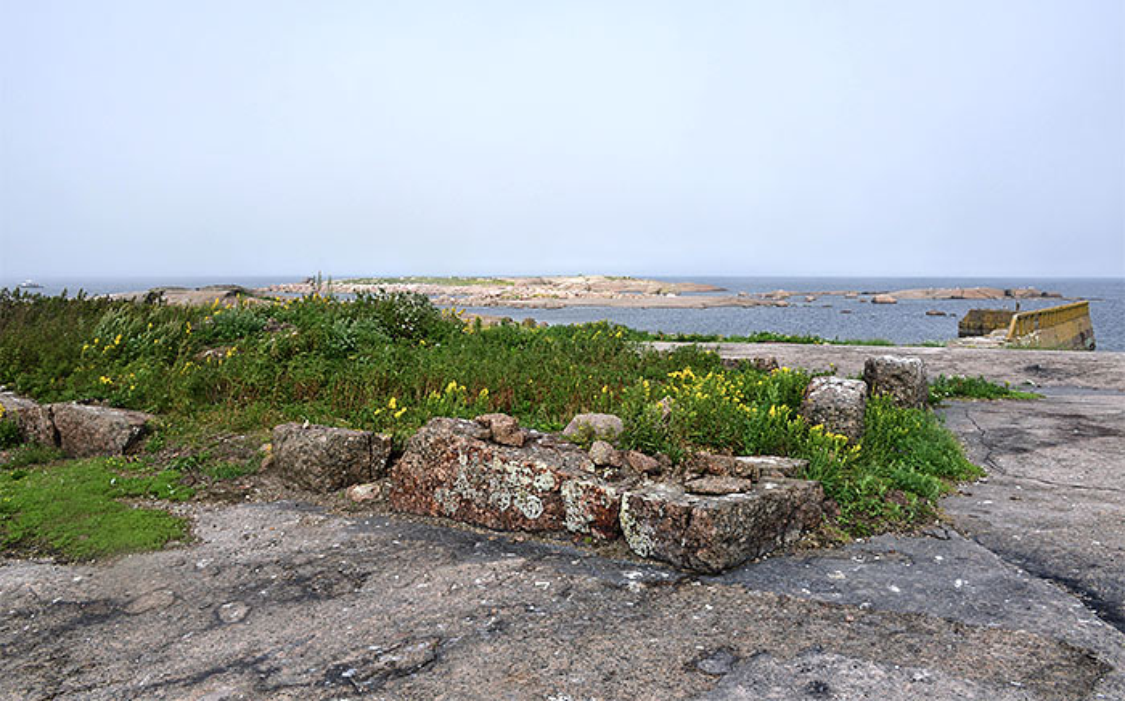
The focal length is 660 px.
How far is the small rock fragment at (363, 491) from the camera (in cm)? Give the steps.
Edge pixels: (345, 495), (381, 491)
Actual size ~ 33.7 cm
Apparent size = sqrt((381 - 345)**2 + (495 - 491)**2) = 36 px
Distance = focal length * actual size / apparent size = 660 * 33.7 / 36 = 617.8 cm
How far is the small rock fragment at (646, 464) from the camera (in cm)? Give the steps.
Edge pixels: (624, 456), (662, 470)
Actual size ~ 32.7 cm
Apparent size = sqrt((662 - 624)**2 + (470 - 456)**2) = 40 px
Distance = focal length * actual size / apparent size = 660 * 32.7 / 40 = 539.6 cm
